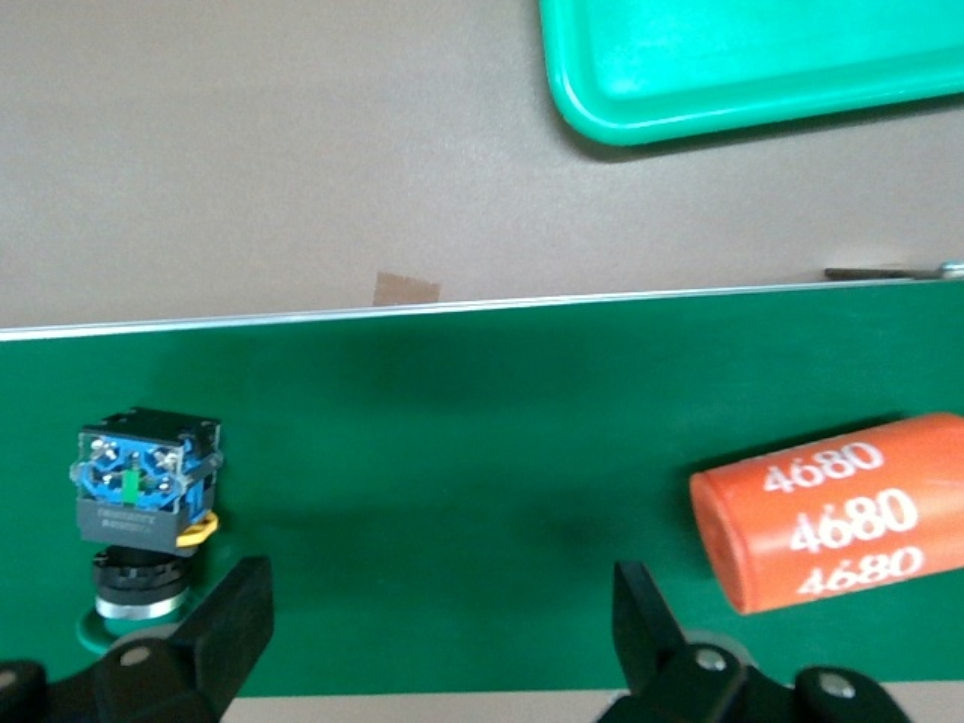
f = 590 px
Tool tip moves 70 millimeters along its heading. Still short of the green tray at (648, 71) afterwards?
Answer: Yes.
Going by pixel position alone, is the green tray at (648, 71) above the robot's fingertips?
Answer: Yes.
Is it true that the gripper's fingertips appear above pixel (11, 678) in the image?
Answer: Yes.
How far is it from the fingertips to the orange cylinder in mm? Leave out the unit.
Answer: 119
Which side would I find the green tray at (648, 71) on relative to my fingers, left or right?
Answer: right
